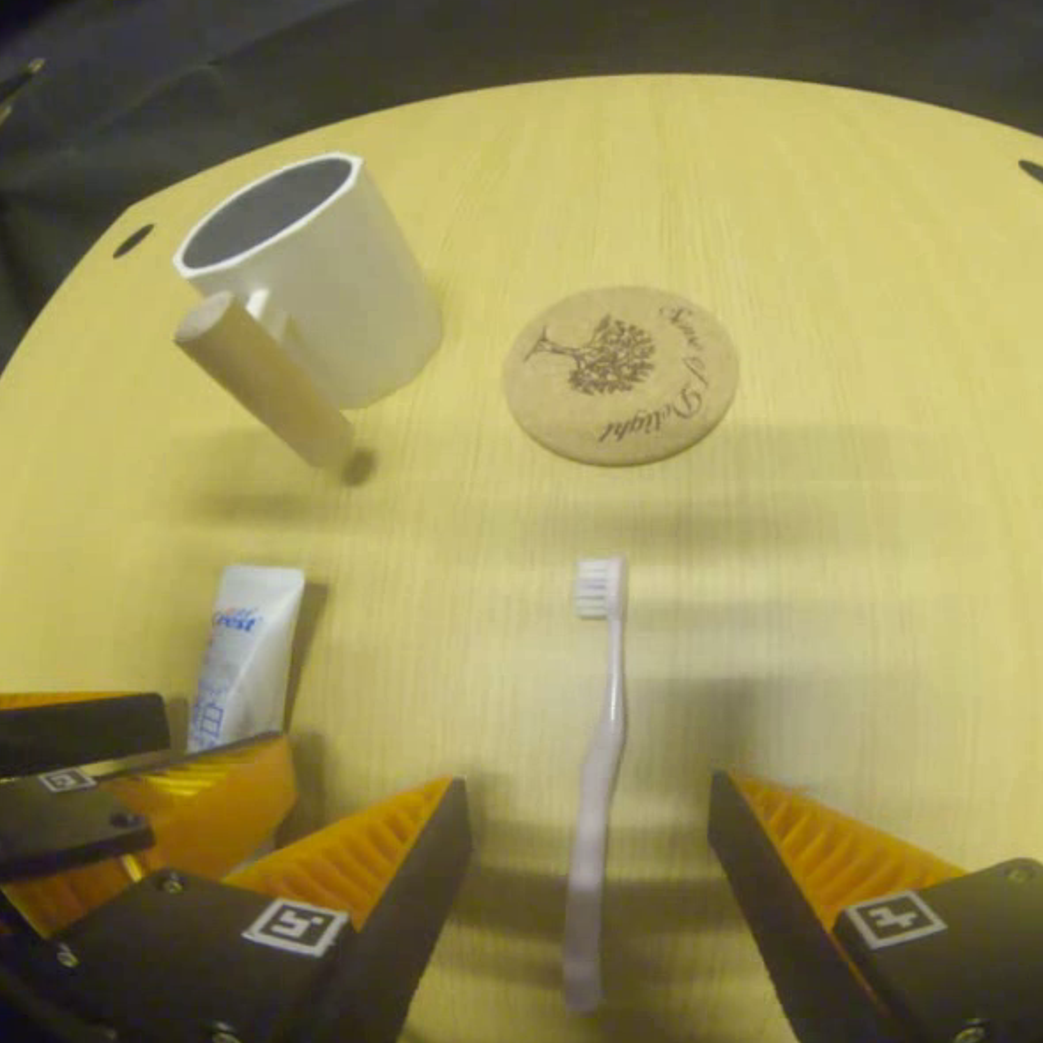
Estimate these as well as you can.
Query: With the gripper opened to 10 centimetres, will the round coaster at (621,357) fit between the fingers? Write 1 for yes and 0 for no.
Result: 1
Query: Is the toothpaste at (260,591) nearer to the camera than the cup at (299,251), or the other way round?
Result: The cup
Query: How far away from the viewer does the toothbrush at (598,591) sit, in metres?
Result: 0.160 metres
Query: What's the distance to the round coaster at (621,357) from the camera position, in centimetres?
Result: 18.4 centimetres
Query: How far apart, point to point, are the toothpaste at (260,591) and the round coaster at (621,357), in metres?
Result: 0.146 metres
